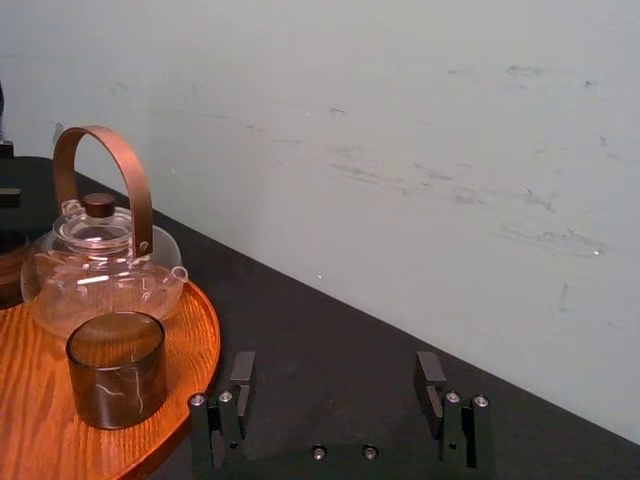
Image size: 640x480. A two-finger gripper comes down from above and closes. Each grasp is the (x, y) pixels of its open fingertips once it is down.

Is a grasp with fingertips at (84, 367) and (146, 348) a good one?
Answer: No

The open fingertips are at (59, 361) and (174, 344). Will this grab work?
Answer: Yes

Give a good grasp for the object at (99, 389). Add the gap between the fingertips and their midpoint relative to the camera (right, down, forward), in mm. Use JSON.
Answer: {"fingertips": [[52, 375], [176, 347]], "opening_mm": 87, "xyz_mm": [-159, 90, 307]}

